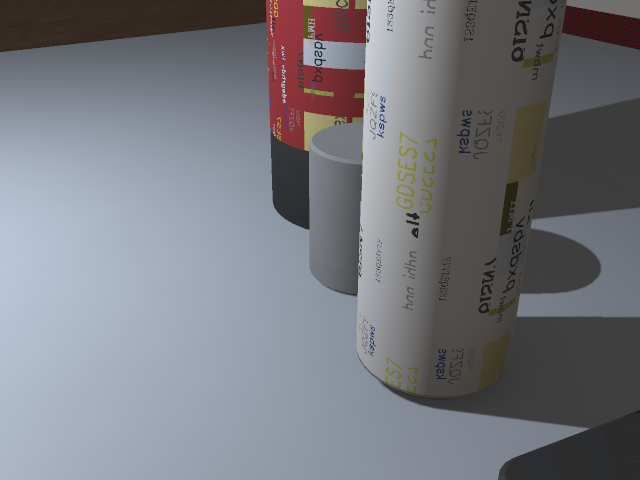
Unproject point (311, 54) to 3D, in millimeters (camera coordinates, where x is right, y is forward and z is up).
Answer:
(-4, 297, 79)

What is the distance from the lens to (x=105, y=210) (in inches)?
13.99

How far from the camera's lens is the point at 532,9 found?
170 mm

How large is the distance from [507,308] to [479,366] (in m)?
0.020

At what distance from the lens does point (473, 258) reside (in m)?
0.199

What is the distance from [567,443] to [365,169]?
0.098 meters

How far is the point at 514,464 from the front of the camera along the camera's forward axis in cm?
19.2

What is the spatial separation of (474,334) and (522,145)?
0.060 meters

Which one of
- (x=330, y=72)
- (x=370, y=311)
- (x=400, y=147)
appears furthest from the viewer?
(x=330, y=72)

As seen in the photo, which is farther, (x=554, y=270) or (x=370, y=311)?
(x=554, y=270)

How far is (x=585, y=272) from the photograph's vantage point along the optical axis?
301 millimetres

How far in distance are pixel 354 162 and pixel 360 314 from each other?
2.32 inches

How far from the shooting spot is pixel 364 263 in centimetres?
22.1

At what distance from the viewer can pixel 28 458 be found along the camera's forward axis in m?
0.205

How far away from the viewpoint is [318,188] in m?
0.272

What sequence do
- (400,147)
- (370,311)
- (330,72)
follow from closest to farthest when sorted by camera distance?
(400,147) < (370,311) < (330,72)

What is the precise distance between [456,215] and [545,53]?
0.156ft

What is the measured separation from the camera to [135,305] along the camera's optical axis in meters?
0.277

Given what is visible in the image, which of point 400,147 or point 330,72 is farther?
point 330,72

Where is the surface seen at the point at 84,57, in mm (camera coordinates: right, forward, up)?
(-218, 648, 169)

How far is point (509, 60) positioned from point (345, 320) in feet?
0.416

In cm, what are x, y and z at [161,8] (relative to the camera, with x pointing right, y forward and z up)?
(-95.0, 419.5, 138.8)

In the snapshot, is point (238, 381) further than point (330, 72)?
No
